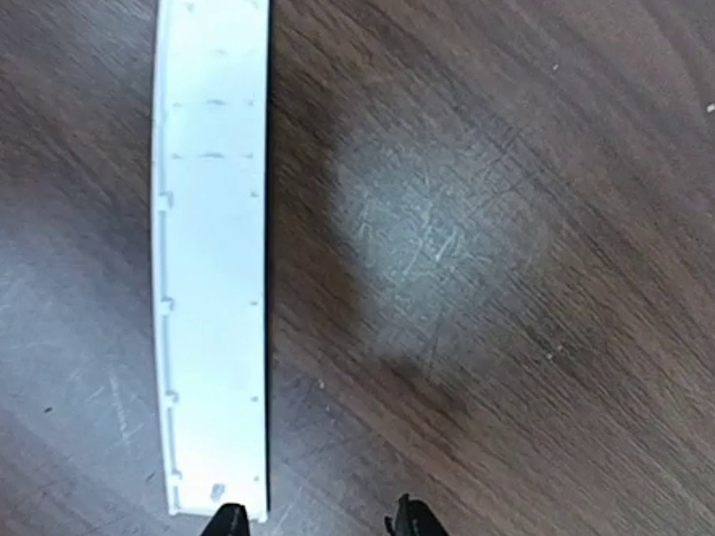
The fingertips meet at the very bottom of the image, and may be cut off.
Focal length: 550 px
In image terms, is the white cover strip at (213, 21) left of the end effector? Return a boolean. True
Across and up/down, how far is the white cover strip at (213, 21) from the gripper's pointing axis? 2.8 centimeters left, then 8.5 centimeters up.
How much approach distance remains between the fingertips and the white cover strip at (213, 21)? 8.3 centimeters.
